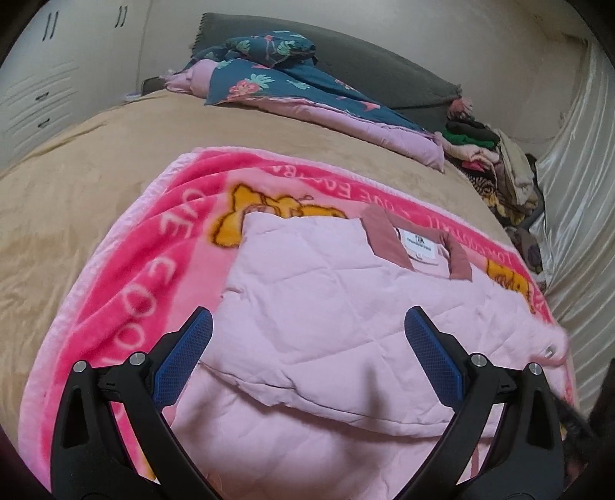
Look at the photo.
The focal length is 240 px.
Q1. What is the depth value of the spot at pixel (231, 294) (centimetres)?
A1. approx. 18.8 centimetres

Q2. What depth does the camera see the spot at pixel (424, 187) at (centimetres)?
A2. approx. 75.2 centimetres

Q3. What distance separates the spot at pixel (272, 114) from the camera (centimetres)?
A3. approx. 89.9 centimetres

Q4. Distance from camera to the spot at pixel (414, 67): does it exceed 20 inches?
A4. yes

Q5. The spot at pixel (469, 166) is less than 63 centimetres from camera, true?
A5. no

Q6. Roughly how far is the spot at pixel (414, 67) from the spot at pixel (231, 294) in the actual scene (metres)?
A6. approx. 2.055 metres

